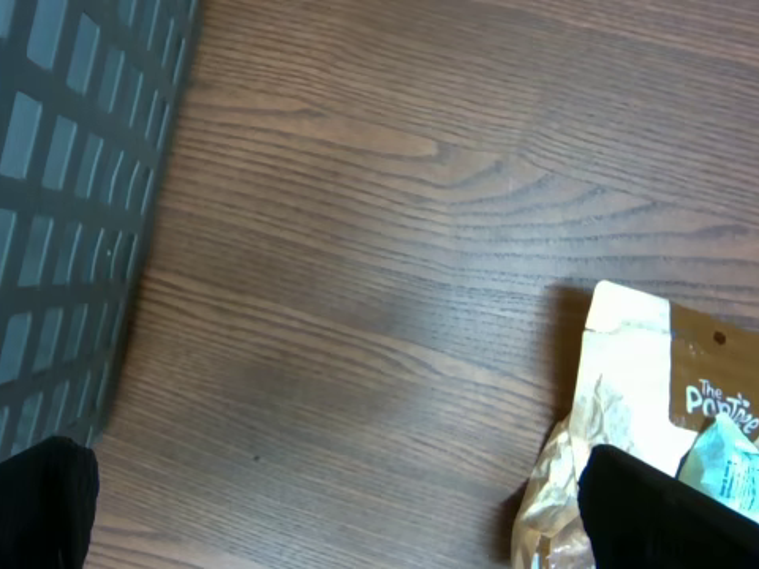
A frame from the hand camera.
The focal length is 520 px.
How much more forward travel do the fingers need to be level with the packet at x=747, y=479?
10 cm or so.
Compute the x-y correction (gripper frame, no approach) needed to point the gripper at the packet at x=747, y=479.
Move the gripper 19 cm right and 11 cm down.
